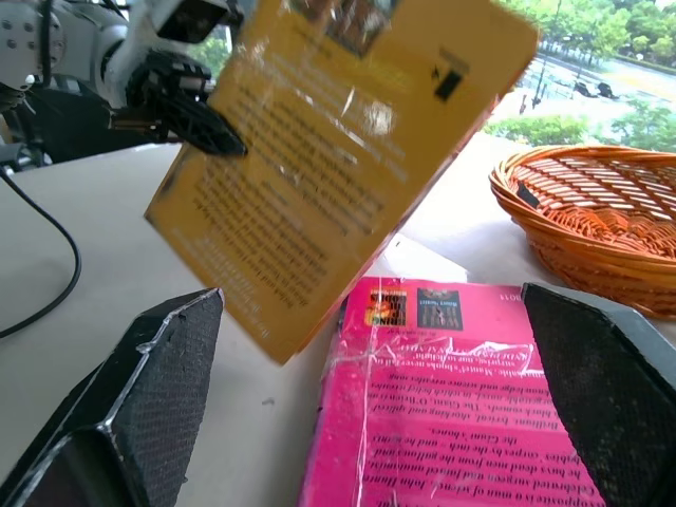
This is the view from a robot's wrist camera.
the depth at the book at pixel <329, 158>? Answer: approximately 22cm
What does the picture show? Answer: A robot arm holds up a yellow-brown book above a white table, with a pink book lying in front of the camera's black gripper jaws and an orange-brown wicker basket to the right.
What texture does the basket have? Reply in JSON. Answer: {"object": "basket", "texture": "woven"}
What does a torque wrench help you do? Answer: It helps you tighten a bolt or nut to a specific torque.
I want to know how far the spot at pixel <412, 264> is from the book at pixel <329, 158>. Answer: approximately 19cm
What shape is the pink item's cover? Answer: Rectangular
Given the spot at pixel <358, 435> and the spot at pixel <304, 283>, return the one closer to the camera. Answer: the spot at pixel <358, 435>
